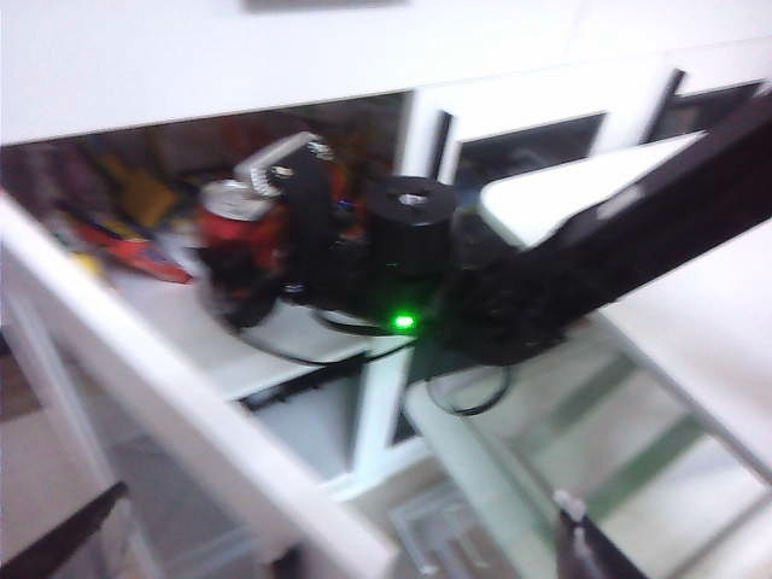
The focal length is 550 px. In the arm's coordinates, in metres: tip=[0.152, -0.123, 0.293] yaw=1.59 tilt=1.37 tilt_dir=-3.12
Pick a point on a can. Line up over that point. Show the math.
Can: at (230, 215)
Where the gripper would land: below the picture
Error right in the picture ≈ -0.114 m
Error up in the picture ≈ 0.300 m
Picture right, in the arm's axes = (cos(yaw), sin(yaw)) = (cos(1.59), sin(1.59)) = (-0.019, 1.000)
Picture up, in the arm's axes = (-sin(yaw), cos(yaw)) = (-1.000, -0.019)
Move = error right × picture right + error up × picture up = -0.114 × (-0.019, 1.000) + 0.300 × (-1.000, -0.019) = (-0.298, -0.120) m
Goal = tip + move = (0.152, -0.123) + (-0.298, -0.120) = (-0.146, -0.243) m
Length of the move = √((-0.298)² + (-0.120)²) = 0.321 m
Lined up already (within 0.02 m)? 0.321 ≥ 0.02, so no
